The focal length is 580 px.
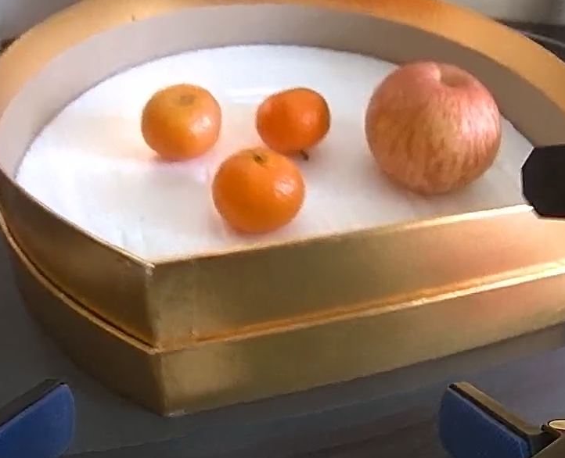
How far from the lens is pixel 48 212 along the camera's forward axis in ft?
0.64

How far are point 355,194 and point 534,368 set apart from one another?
5.43 inches

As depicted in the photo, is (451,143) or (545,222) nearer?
(545,222)

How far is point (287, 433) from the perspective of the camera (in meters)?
0.24

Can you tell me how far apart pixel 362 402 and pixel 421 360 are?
35mm

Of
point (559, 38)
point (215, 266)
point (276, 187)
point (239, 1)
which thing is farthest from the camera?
point (559, 38)

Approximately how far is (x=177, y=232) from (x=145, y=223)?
18 millimetres

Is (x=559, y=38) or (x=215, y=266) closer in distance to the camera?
(x=215, y=266)

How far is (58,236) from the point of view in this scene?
7.83 inches

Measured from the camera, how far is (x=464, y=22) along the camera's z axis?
0.41 m

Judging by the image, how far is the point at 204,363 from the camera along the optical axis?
21.3cm

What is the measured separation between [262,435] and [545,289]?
14.5cm

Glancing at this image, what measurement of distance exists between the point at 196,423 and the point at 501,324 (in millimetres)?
147

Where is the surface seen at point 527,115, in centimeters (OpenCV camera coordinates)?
(17.3, -8.1, 38.3)

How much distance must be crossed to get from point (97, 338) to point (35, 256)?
0.04 m

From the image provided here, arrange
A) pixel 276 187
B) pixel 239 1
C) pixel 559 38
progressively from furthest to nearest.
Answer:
pixel 559 38
pixel 239 1
pixel 276 187

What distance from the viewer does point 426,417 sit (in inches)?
10.71

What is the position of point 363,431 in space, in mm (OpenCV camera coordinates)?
(39, 95, 262)

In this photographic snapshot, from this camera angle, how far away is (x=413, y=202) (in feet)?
1.07

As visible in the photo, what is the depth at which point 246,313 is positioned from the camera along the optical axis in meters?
0.20

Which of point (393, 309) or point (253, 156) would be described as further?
point (253, 156)

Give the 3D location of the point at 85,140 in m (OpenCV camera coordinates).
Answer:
(-0.124, -0.057, 0.353)

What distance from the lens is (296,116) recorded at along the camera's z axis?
329 mm
